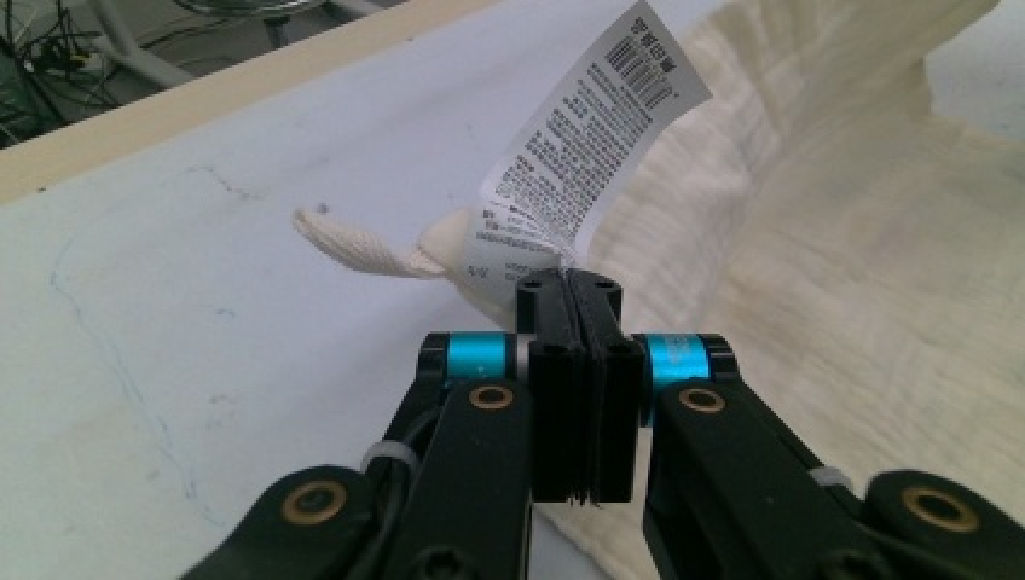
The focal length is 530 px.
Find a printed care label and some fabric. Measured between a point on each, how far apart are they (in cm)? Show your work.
Printed care label: pixel (632, 85), depth ≈ 14.9 cm
Fabric: pixel (813, 233), depth ≈ 22.2 cm
Gap across the image ≈ 10.0 cm
Depth gap = 22.2 - 14.9 = 7.3 cm
Total distance = sqrt(gap across the image^2 + depth gap^2) = sqrt(10.0^2 + 7.3^2) = 12.4 cm
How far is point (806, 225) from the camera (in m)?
0.23
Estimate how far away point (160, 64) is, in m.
1.40
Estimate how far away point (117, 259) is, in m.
0.20
